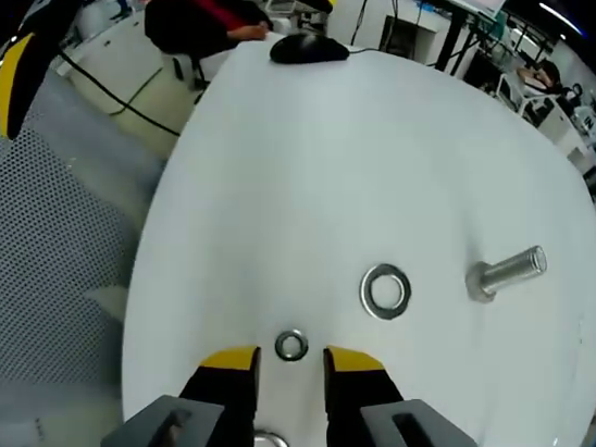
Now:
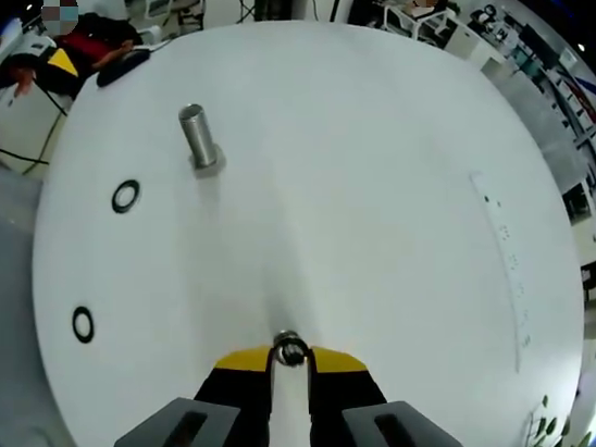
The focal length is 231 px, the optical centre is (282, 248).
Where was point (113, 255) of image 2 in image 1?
hidden
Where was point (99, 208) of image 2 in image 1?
[329, 289]
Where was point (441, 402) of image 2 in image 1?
out of view
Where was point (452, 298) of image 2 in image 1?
out of view
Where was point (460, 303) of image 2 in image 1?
out of view
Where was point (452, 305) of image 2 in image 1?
out of view
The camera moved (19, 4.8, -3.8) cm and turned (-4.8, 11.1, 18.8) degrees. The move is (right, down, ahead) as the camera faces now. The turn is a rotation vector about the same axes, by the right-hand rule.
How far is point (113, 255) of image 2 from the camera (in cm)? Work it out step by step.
Match in image 1: hidden, so can't triangulate
Depth ≈ 16.5 cm
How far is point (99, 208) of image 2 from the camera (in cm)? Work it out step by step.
Match in image 1: (329, 289)
Lens distortion: too large to triangulate
Depth ≈ 17.6 cm
